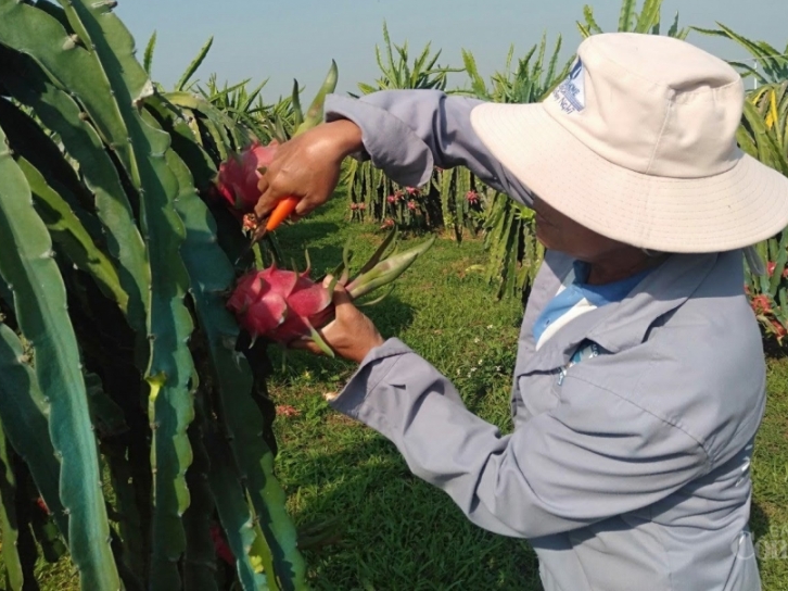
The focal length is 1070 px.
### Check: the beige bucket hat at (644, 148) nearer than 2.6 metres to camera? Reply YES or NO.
YES

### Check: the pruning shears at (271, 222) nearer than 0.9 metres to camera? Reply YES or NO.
NO

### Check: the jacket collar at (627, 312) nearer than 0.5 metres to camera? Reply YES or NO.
NO

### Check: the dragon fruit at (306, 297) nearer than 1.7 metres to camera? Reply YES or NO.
YES

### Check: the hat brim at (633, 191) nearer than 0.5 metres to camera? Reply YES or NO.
NO

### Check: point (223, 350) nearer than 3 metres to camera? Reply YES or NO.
YES

